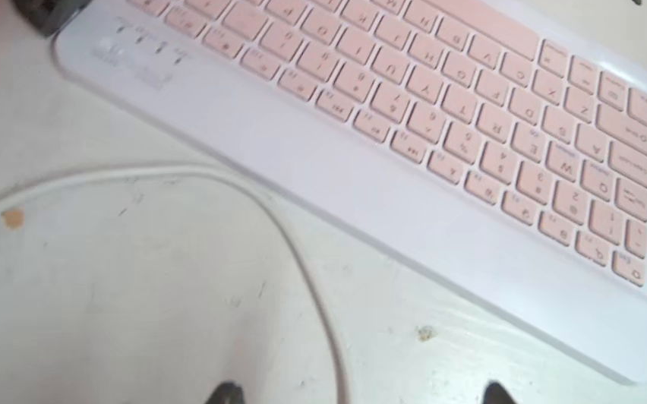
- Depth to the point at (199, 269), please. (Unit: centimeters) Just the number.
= 17.0
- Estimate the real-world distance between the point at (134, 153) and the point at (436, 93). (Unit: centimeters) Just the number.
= 12.2
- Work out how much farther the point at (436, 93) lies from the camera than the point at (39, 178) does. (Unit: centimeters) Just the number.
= 4.4
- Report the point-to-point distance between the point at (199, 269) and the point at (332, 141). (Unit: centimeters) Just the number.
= 6.6
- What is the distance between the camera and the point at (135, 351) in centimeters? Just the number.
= 16.0
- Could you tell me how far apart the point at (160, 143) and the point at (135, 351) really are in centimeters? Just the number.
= 6.4
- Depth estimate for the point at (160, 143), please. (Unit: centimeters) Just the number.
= 18.2
